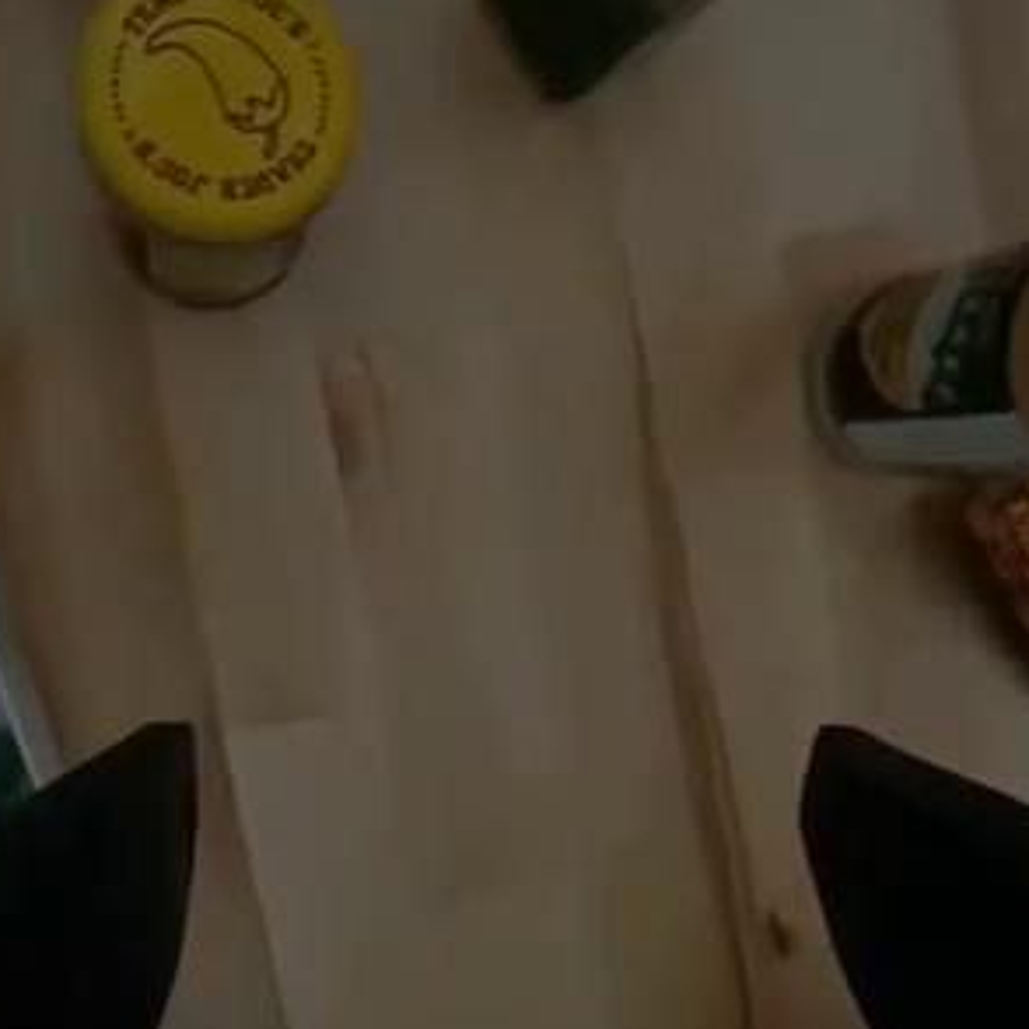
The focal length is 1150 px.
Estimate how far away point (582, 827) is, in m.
0.334
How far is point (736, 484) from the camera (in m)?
0.333
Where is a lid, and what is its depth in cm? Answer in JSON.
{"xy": [215, 68], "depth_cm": 19.3}
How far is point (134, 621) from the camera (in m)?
0.306
